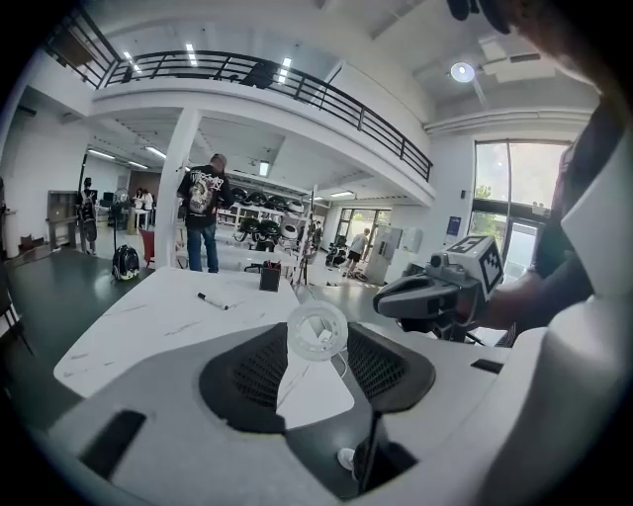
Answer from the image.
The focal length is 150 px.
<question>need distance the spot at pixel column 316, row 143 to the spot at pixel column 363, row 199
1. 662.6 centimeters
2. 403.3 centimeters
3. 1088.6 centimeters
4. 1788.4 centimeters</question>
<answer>2</answer>
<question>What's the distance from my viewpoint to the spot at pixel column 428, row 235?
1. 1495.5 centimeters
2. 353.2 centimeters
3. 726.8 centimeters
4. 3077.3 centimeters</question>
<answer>2</answer>
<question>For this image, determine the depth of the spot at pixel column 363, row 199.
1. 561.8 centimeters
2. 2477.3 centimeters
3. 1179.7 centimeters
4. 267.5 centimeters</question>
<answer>1</answer>
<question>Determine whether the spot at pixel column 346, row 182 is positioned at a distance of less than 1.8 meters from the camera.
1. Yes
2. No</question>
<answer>2</answer>
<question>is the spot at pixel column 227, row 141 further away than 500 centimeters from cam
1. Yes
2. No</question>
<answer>2</answer>
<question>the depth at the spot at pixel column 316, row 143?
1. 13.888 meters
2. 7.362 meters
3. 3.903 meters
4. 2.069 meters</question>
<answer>4</answer>
